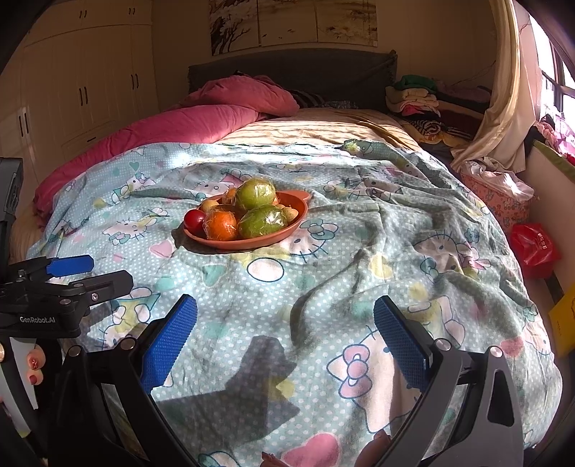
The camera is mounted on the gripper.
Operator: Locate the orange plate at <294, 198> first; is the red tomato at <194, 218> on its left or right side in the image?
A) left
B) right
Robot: A
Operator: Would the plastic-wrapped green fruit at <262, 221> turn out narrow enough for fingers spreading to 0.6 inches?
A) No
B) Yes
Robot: A
